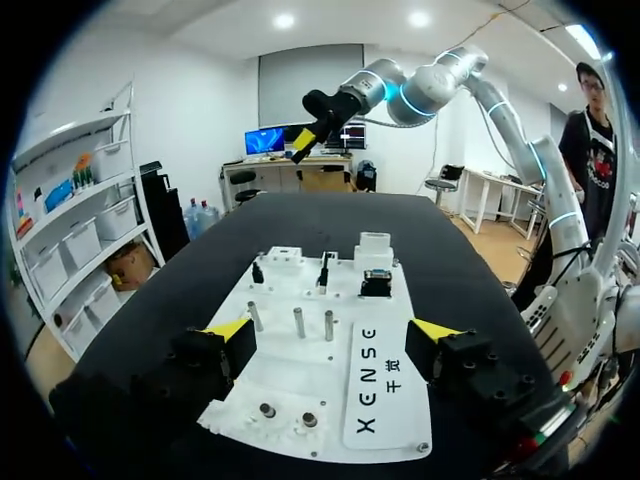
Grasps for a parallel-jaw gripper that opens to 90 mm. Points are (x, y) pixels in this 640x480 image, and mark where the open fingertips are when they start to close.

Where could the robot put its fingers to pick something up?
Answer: [[247, 284], [271, 280]]

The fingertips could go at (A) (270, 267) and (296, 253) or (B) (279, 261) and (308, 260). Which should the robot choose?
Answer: A

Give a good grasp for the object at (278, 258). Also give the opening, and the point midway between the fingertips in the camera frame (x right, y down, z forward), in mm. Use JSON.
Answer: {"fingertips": [[263, 262], [306, 258]], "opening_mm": 74, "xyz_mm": [-76, 28, 352]}

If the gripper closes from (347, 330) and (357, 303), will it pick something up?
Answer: No

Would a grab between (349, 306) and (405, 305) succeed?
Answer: No

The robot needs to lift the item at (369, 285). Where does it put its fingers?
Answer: [[348, 293], [399, 292]]

